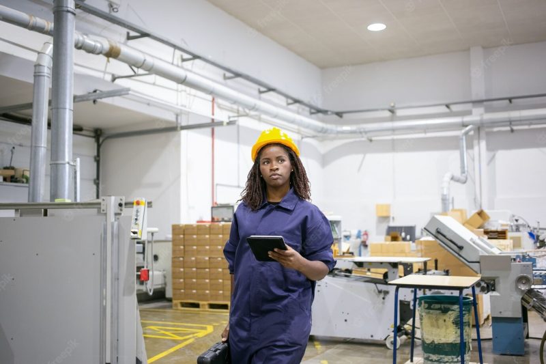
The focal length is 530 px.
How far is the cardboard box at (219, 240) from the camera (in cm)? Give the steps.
Edges: (209, 238), (228, 239)
Physical size ≈ 28.2 cm
Size in the image = √((228 − 209)² + (239 − 238)²) = 19 px
Distance = focal length × physical size / size in the image = 530 × 28.2 / 19 = 786.6 cm
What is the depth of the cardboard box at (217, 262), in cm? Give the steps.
Edges: (209, 263), (227, 263)
Physical size ≈ 27.4 cm
Size in the image = 227 − 209 = 18 px
Distance = focal length × physical size / size in the image = 530 × 27.4 / 18 = 806.8 cm
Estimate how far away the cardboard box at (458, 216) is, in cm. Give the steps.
Edges: (448, 215), (467, 215)
Physical size ≈ 35.1 cm
Size in the image = 467 − 448 = 19 px
Distance = focal length × physical size / size in the image = 530 × 35.1 / 19 = 979.1 cm
